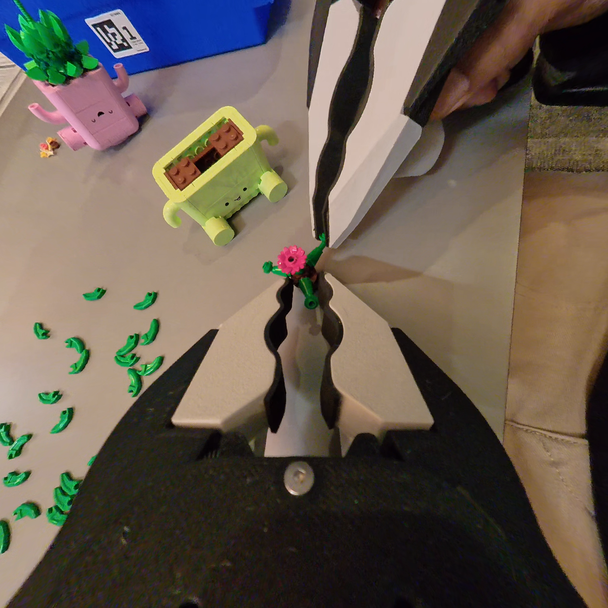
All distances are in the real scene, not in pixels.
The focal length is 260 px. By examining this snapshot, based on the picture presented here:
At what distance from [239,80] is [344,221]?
20.1 centimetres

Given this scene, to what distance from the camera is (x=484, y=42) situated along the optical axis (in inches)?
3.74

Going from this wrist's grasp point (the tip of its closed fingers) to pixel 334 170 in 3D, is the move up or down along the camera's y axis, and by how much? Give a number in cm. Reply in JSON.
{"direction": "up", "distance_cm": 5.4}

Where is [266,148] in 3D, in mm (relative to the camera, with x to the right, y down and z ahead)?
(-29, -121, 198)

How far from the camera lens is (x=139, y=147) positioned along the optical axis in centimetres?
23.4

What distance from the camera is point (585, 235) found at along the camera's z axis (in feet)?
0.523

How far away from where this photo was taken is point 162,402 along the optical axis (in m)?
0.068

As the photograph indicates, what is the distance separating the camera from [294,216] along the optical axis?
6.95 inches

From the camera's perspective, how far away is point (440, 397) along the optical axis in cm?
7.0

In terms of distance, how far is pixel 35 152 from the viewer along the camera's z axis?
271 millimetres

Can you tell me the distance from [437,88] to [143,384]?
217 mm

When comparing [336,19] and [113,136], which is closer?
[336,19]

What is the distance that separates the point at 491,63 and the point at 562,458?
179 mm

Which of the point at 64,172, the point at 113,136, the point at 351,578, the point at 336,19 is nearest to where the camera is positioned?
the point at 351,578

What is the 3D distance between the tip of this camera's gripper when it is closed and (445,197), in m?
0.099

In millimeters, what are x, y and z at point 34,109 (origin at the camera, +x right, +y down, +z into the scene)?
(-206, -149, 195)

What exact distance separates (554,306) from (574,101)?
129mm

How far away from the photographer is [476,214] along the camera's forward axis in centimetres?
14.8

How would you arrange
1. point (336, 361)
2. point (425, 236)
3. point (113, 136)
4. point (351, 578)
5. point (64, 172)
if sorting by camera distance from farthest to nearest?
point (64, 172) > point (113, 136) > point (425, 236) > point (336, 361) > point (351, 578)

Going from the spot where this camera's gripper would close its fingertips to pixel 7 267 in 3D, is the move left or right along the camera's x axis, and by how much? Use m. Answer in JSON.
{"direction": "left", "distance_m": 0.271}

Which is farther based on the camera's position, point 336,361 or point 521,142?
point 521,142

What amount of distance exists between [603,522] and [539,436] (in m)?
0.035

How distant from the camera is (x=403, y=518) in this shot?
0.045m

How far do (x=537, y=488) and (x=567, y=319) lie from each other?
0.307 feet

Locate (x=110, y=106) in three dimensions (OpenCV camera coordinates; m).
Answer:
(-0.161, -0.165, 0.213)

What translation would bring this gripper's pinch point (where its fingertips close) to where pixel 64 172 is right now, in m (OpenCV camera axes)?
(-0.235, -0.115, 0.098)

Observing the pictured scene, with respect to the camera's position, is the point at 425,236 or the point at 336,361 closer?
the point at 336,361
